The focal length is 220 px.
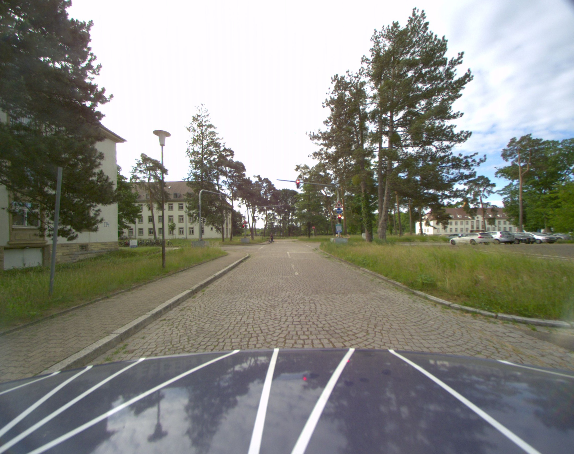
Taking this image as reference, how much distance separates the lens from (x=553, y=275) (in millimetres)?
5992

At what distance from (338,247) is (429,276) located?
489 inches

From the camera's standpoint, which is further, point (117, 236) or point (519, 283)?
point (117, 236)

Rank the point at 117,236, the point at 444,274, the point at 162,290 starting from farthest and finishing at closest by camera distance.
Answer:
the point at 117,236, the point at 444,274, the point at 162,290

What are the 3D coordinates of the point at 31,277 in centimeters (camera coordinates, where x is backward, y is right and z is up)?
(-662, -809, -161)

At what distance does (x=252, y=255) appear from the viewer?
62.1ft

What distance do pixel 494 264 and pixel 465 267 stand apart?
91 centimetres

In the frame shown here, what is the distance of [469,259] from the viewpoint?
7.57m

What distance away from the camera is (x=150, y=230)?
62.6 meters

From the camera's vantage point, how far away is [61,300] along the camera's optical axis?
4.58 m

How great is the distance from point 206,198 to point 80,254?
62.5ft

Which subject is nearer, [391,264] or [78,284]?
[78,284]

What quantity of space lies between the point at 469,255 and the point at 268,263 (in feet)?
29.9

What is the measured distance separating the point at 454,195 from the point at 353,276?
60.8 ft

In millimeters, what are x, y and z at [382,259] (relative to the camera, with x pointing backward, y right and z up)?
(-9868, 4128, -1412)

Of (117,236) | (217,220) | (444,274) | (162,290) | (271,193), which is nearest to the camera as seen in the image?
(162,290)

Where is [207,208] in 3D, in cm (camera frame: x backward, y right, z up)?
(-3522, -1285, 290)

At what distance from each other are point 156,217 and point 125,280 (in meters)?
64.9

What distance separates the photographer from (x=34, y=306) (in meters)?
4.10

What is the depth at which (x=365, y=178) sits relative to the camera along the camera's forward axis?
20.2 meters

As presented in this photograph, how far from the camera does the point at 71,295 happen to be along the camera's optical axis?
487 cm

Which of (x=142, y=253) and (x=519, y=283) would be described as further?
(x=142, y=253)

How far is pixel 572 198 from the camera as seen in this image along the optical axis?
85.0 feet
